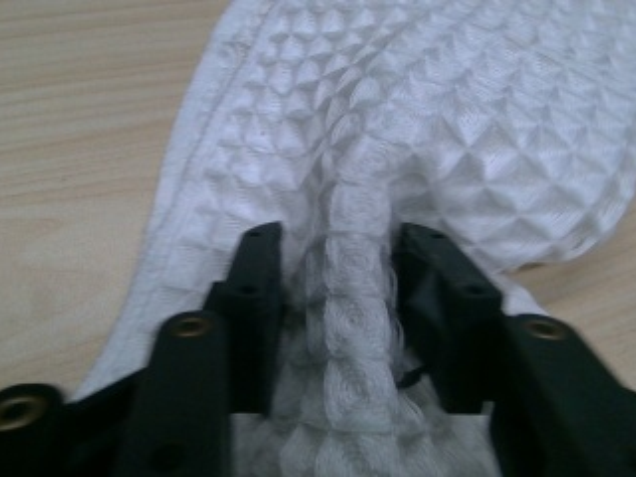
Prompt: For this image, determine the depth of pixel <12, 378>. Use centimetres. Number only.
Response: 10.1

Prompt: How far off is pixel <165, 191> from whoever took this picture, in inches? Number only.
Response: 4.2

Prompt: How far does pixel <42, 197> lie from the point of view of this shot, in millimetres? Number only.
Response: 126

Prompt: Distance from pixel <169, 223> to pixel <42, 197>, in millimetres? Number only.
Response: 55

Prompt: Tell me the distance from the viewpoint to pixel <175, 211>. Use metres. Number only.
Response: 0.101

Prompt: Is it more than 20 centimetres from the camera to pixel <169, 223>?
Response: No

